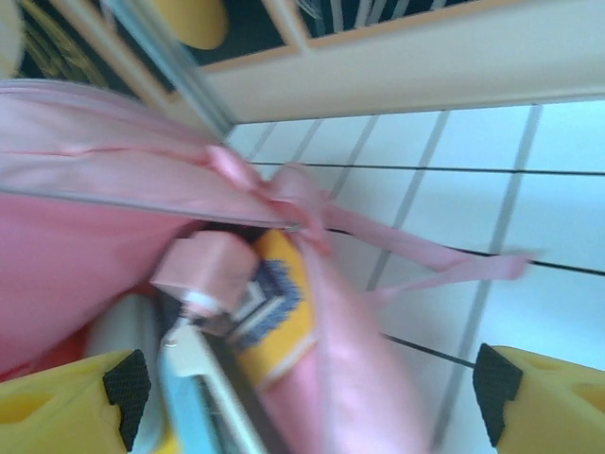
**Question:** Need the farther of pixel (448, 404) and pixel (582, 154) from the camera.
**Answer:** Pixel (582, 154)

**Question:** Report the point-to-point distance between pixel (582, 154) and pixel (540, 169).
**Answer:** 3.7 centimeters

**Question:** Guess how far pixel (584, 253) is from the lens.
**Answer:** 29.9 centimeters

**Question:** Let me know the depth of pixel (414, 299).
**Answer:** 34.4 centimeters

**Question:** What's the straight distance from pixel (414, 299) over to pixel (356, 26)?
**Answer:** 34.2 centimeters

